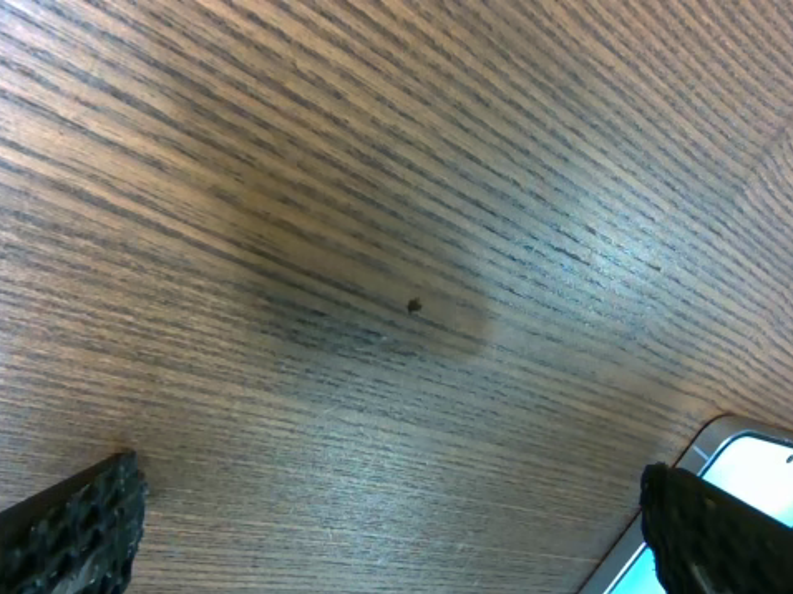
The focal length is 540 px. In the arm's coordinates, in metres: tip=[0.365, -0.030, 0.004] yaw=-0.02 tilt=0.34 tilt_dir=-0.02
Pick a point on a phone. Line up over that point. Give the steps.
Phone: at (770, 465)
Where the gripper would land: (369, 425)
Gap right in the image ≈ 0.122 m
Gap up in the image ≈ -0.042 m
Image right, in the arm's axes = (cos(yaw), sin(yaw)) = (cos(-0.02), sin(-0.02)) = (1.000, -0.020)
Image up, in the arm's axes = (-sin(yaw), cos(yaw)) = (0.020, 1.000)
Move = gap right · image right + gap up · image up = 0.122 · (1.000, -0.020) + (-0.042) · (0.020, 1.000) = (0.121, -0.044) m
New position = tip + move = (0.365, -0.030) + (0.121, -0.044) = (0.486, -0.074) m
Distance to move = √(0.121² + (-0.044)²) = 0.129 m
Already lined up (within 0.02 m)? 0.129 ≥ 0.02, so no
